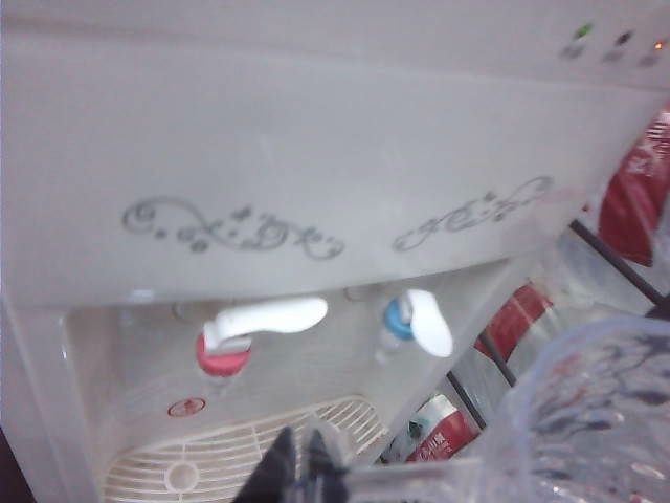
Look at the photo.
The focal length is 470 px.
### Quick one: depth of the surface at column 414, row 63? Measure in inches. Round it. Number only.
6

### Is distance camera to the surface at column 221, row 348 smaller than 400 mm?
yes

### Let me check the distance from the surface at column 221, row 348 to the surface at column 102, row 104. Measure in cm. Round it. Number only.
12

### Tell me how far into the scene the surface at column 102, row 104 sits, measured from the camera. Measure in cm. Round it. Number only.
12

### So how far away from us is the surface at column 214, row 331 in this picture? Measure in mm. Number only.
209

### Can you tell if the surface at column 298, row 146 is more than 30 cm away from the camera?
no

